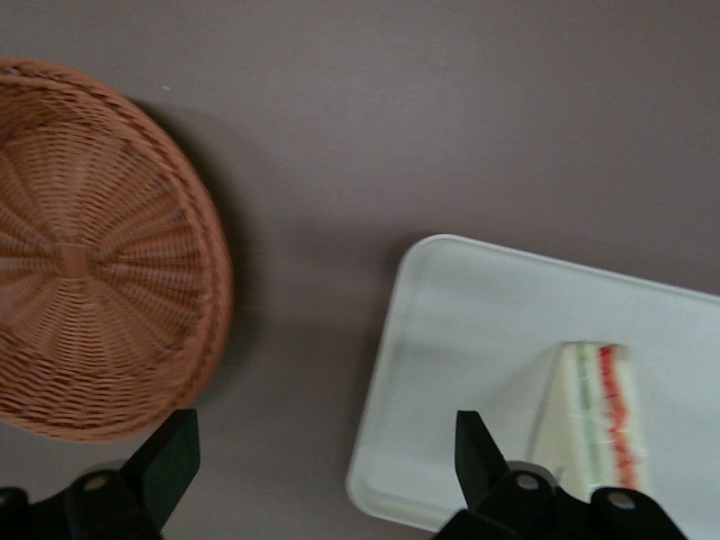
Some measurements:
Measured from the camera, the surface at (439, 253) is 34.2 centimetres away.
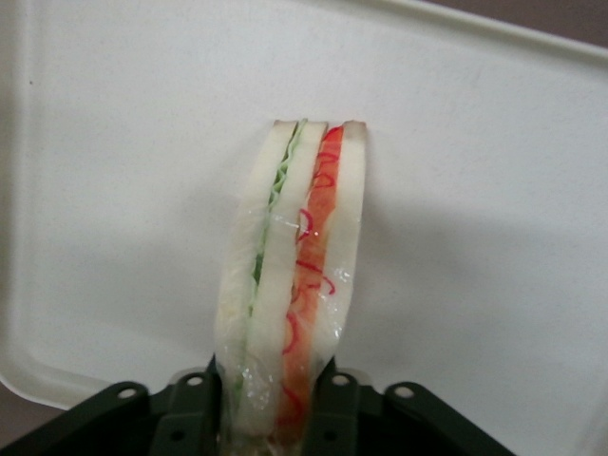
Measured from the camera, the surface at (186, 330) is 22.3 centimetres away.
